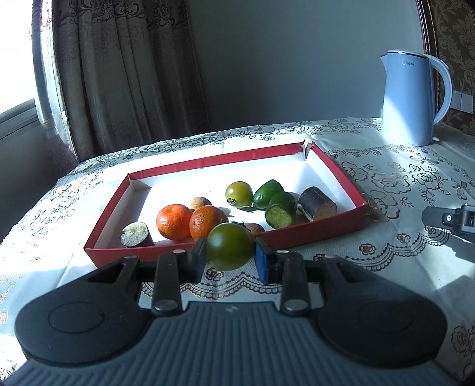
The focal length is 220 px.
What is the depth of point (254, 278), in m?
0.193
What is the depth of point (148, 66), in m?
0.823
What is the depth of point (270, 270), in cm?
10.0
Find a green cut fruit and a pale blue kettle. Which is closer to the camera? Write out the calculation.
Green cut fruit: pixel (261, 199), depth ≈ 26.8 cm
Pale blue kettle: pixel (409, 117), depth ≈ 38.1 cm
Depths: 26.8 < 38.1
Closer to the camera: green cut fruit
